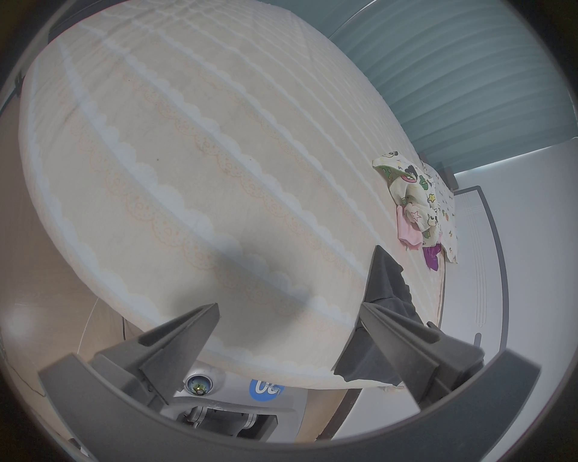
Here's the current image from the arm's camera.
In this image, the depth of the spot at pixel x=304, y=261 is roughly 16.0 cm.
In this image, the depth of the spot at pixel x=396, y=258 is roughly 30.4 cm.
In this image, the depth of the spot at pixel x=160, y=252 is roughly 9.1 cm.
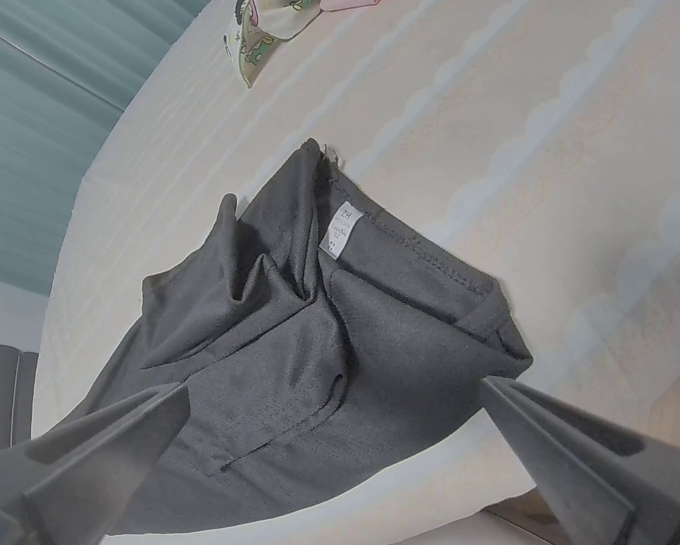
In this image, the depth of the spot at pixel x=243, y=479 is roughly 16.4 cm.
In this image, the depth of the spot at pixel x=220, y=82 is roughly 40.2 cm.
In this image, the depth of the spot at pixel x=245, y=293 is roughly 18.7 cm.
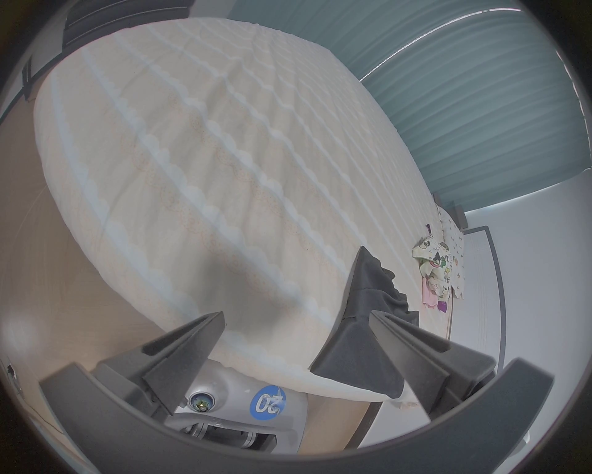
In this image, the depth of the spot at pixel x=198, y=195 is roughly 13.5 cm.
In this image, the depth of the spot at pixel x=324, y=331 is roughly 18.5 cm.
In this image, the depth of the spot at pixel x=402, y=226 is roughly 42.4 cm.
